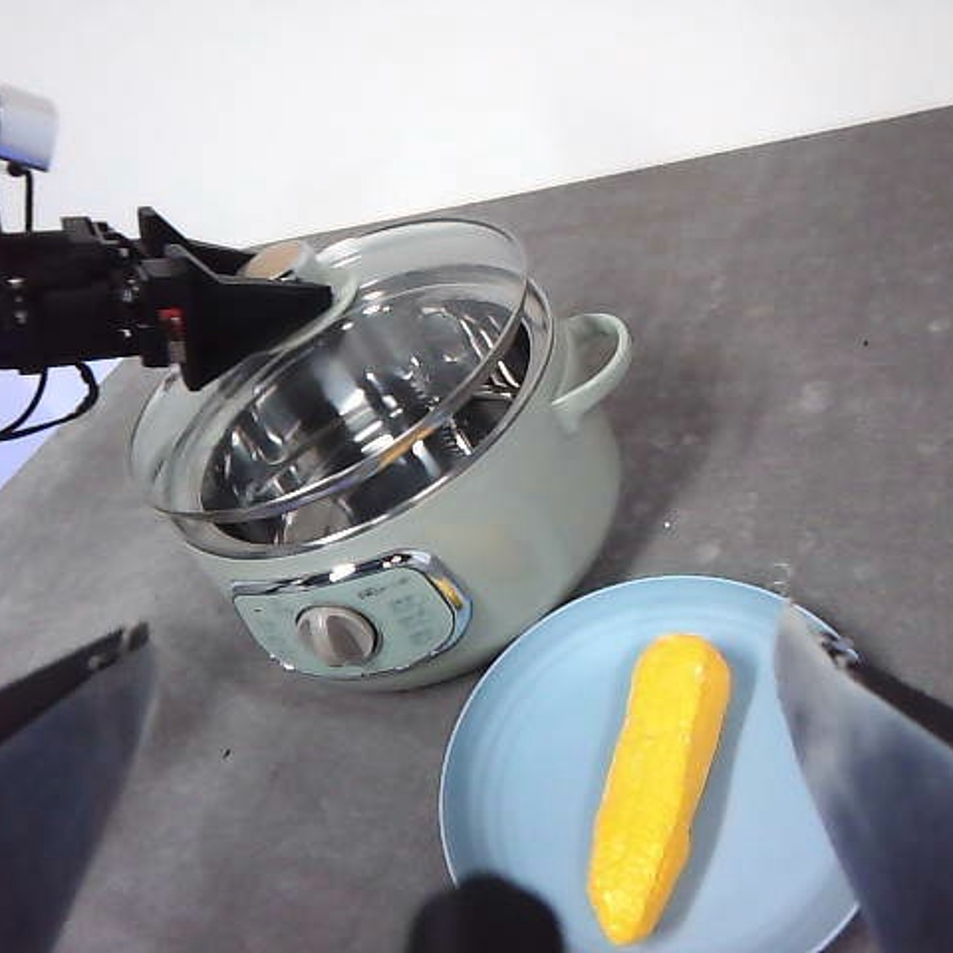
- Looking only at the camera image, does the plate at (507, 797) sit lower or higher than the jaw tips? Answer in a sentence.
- In the camera image, the plate at (507, 797) appears lower than the jaw tips.
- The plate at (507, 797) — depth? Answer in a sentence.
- The range from the camera to the plate at (507, 797) is 0.43 m.
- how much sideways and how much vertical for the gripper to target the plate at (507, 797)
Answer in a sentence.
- Getting the TCP in line with the plate at (507, 797) takes 0.02 m to the right and 0.23 m down.
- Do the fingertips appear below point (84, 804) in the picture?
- No.
